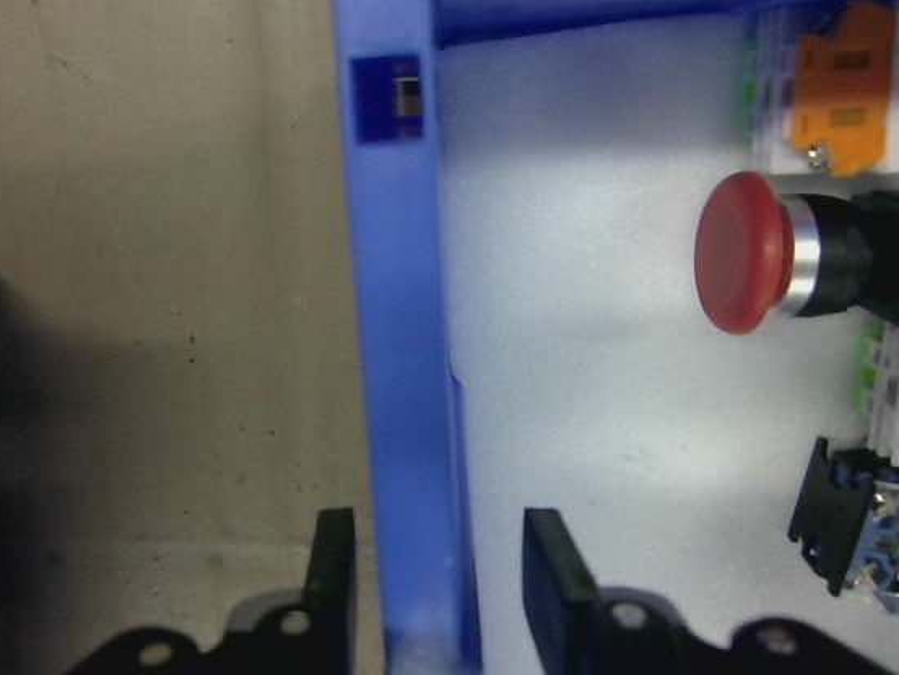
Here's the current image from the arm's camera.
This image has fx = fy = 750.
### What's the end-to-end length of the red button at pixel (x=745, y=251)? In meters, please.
0.046 m

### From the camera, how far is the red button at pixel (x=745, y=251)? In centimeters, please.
20.4 cm

